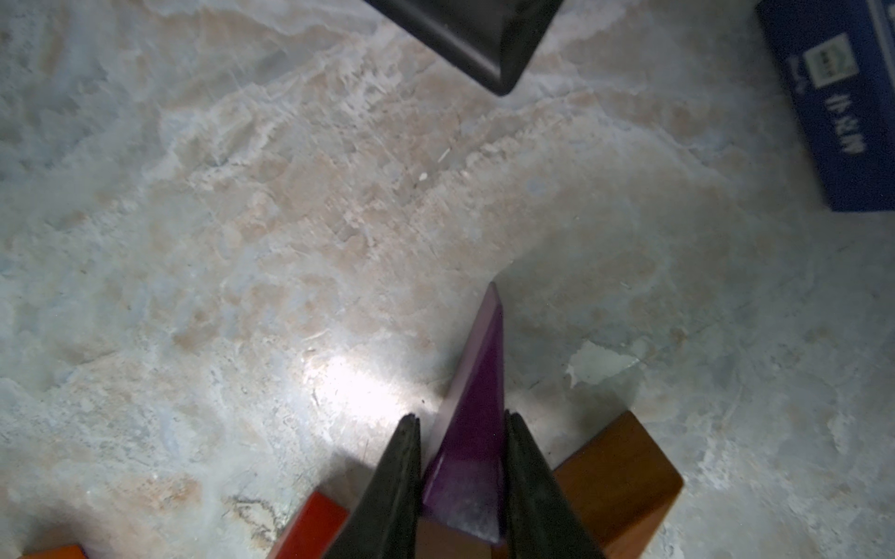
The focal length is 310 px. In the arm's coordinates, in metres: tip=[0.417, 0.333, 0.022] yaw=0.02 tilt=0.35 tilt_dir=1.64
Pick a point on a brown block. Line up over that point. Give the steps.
Brown block: pixel (616, 474)
Spot straight below the gripper: (457, 455)
Error right in the image ≈ 0.046 m
Error up in the image ≈ -0.003 m
Image right, in the arm's axes = (cos(yaw), sin(yaw)) = (cos(0.02), sin(0.02)) = (1.000, 0.020)
Image up, in the arm's axes = (-sin(yaw), cos(yaw)) = (-0.020, 1.000)
Move = error right × image right + error up × image up = 0.046 × (1.000, 0.020) + (-0.003) × (-0.020, 1.000) = (0.046, -0.002) m
Target = tip + move = (0.417, 0.333) + (0.046, -0.002) = (0.463, 0.331) m
Distance to move = √(0.046² + (-0.002)²) = 0.046 m
Already lined up (within 0.02 m)? 0.046 ≥ 0.02, so no
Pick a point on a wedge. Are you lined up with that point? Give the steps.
Wedge: pixel (477, 387)
Spot straight below the gripper: (457, 455)
Error right in the image ≈ 0.005 m
Error up in the image ≈ 0.024 m
Image right, in the arm's axes = (cos(yaw), sin(yaw)) = (cos(0.02), sin(0.02)) = (1.000, 0.020)
Image up, in the arm's axes = (-sin(yaw), cos(yaw)) = (-0.020, 1.000)
Move = error right × image right + error up × image up = 0.005 × (1.000, 0.020) + 0.024 × (-0.020, 1.000) = (0.005, 0.024) m
Target = tip + move = (0.417, 0.333) + (0.005, 0.024) = (0.422, 0.357) m
Distance to move = √(0.005² + 0.024²) = 0.025 m
Lined up (within 0.02 m)? 0.025 ≥ 0.02, so no
